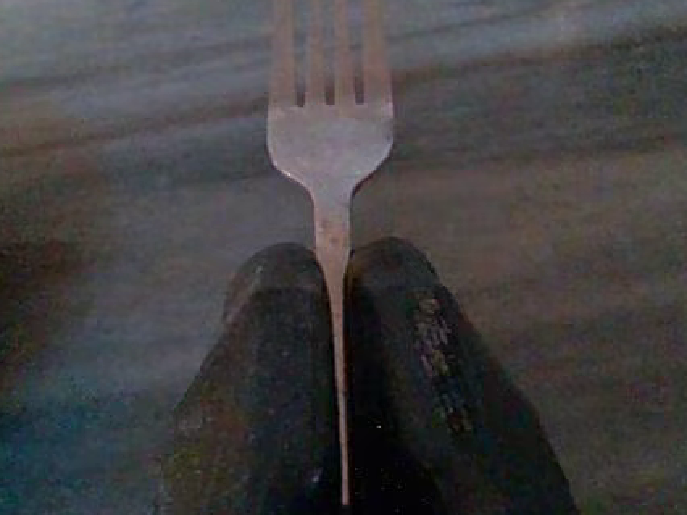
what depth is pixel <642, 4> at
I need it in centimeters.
16.0cm

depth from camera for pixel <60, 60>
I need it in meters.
0.199m

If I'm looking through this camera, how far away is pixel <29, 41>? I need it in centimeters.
21.5cm

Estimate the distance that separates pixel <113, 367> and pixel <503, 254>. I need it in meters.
0.072m

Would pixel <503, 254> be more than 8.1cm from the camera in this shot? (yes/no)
Yes

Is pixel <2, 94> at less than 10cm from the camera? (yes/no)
No

